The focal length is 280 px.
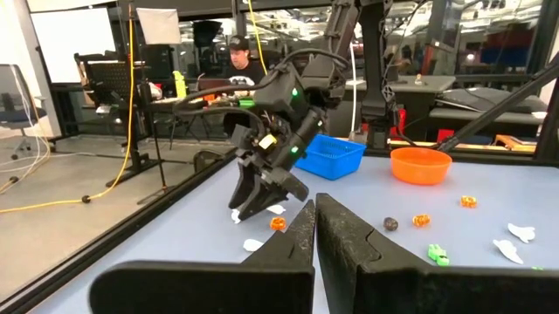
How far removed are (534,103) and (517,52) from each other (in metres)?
2.922

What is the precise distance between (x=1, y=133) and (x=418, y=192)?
15.212 feet

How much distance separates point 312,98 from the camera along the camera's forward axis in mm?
451

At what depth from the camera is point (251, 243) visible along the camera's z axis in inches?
14.85

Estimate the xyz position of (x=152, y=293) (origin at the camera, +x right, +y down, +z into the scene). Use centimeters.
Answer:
(-1.6, 1.7, 3.6)

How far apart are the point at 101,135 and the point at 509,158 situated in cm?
446.9

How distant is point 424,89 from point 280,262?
1085 mm

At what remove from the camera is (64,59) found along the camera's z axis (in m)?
3.184

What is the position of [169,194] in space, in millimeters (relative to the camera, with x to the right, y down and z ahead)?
(-205, 63, 511)

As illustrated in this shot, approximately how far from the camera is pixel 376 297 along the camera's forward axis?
50 mm

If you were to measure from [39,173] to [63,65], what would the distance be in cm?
127.0

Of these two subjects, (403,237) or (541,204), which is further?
(541,204)

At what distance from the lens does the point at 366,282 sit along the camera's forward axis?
0.055m

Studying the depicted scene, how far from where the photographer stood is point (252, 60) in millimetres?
2696

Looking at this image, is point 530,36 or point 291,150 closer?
point 291,150

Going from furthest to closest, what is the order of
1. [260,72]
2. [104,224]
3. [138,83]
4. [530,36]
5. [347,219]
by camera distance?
[530,36]
[260,72]
[138,83]
[104,224]
[347,219]

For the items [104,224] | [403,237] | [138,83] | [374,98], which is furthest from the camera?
[138,83]

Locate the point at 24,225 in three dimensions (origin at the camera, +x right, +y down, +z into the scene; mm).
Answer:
(-1762, 447, 1912)

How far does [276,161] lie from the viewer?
16.86 inches

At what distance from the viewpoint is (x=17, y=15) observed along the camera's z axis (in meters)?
3.135

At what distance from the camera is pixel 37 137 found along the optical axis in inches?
134.38

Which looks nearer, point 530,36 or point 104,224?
point 104,224

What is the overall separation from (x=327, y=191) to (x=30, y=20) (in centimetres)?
433.5
